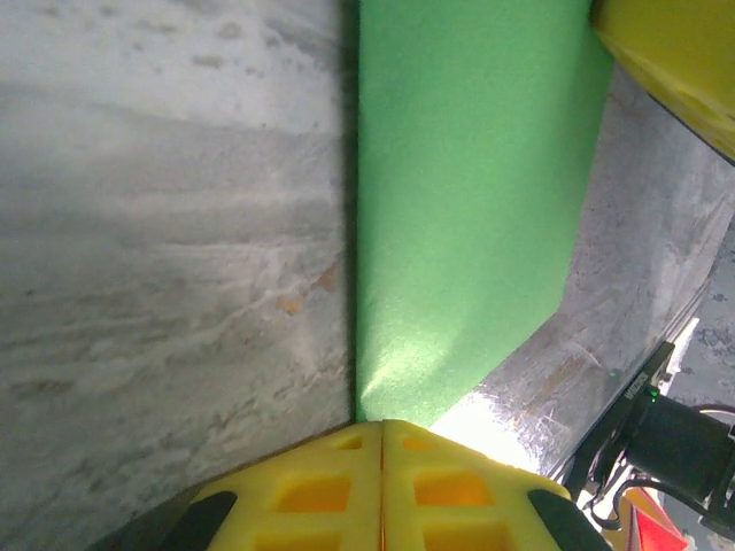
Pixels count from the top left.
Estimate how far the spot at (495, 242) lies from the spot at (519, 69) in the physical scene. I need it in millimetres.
38 millimetres
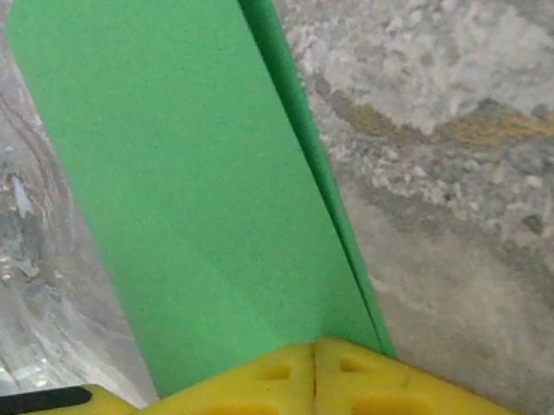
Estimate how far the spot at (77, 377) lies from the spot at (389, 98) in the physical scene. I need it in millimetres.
218 millimetres
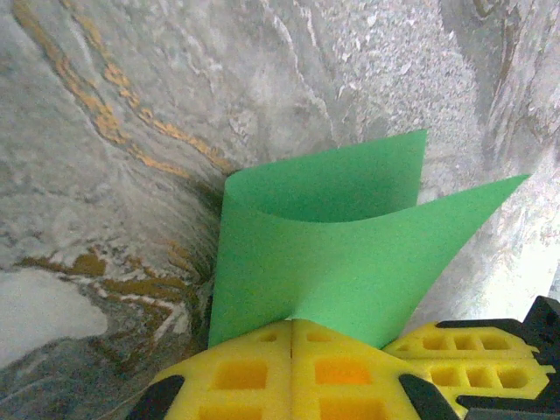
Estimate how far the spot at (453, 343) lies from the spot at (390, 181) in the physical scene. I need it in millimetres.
86 millimetres
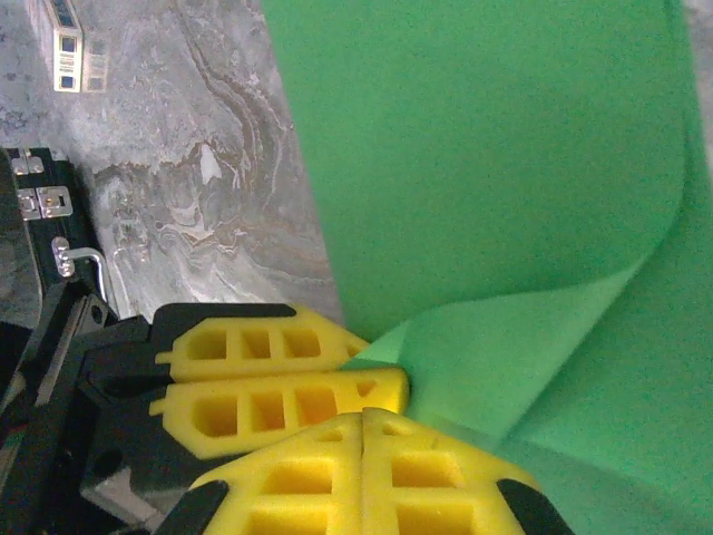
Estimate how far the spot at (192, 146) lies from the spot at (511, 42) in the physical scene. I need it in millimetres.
169 millimetres
